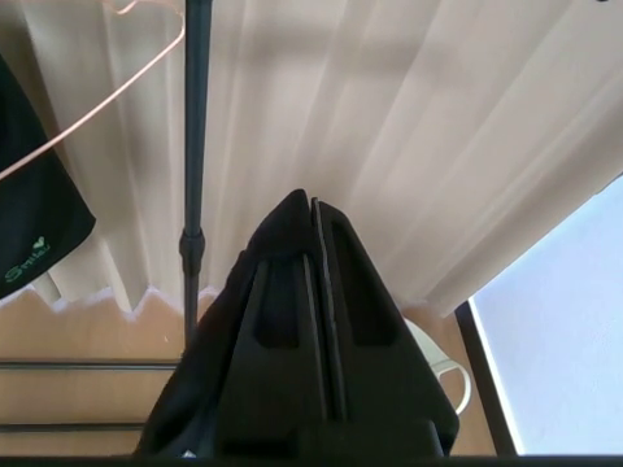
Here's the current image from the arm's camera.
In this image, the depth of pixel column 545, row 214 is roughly 110 centimetres.
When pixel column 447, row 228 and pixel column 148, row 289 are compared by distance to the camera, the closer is pixel column 447, row 228.
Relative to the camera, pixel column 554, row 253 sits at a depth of 119 centimetres.
